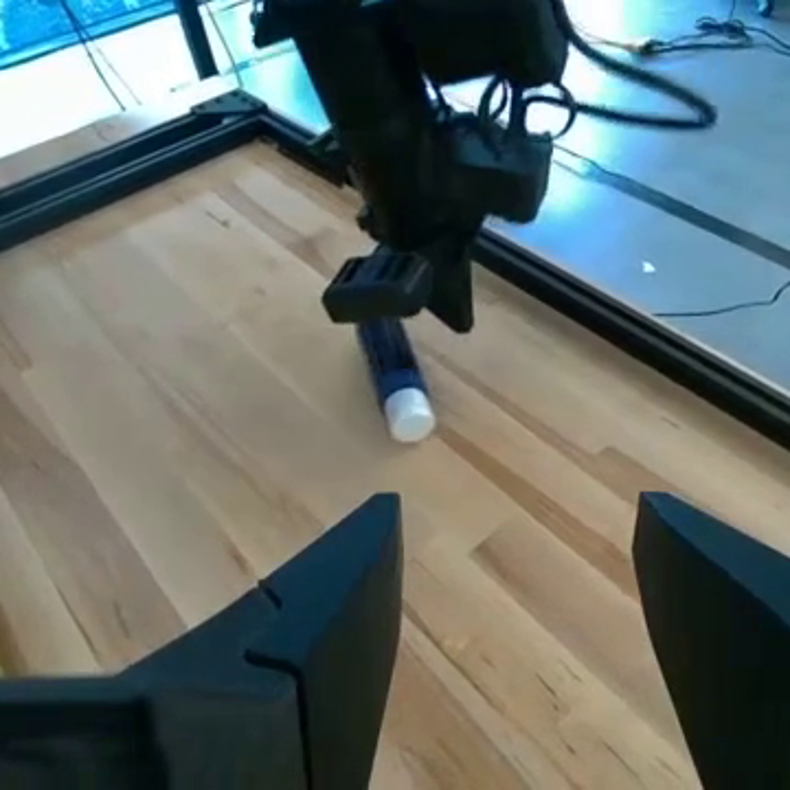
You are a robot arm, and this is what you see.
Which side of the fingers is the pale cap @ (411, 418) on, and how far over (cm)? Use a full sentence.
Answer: The off-center distance of the pale cap @ (411, 418) from the gripper centerline is 4.2 centimetres to the left.
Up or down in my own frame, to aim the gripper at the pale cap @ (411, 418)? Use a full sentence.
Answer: In the gripper frame, the vertical direction toward the pale cap @ (411, 418) is down.
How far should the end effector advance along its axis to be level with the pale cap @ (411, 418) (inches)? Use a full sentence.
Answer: The gripper's remaining advance to be level with the pale cap @ (411, 418) is 12.0 inches.
